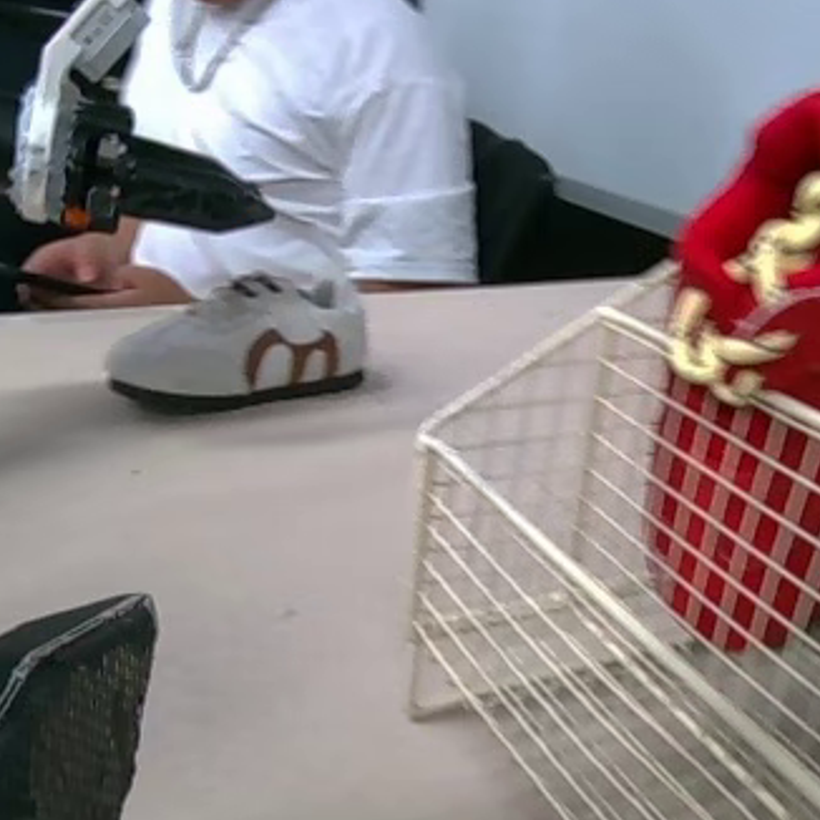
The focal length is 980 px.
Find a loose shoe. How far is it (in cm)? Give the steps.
Position in the image: (240, 338)
Endpoints: (107, 365), (363, 321)
Apparent span = √((363 − 107)² + (365 − 321)²) = 260 px
Real span ≈ 14.8 cm
Depth = focal length × real span / apparent span = 980 × 14.8 / 260 = 55.8 cm
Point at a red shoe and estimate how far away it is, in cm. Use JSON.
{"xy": [811, 358], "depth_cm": 23.8}
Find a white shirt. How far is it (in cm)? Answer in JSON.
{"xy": [295, 137], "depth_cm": 98.9}
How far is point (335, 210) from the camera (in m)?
1.00
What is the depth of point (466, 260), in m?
0.97
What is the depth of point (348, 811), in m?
0.30
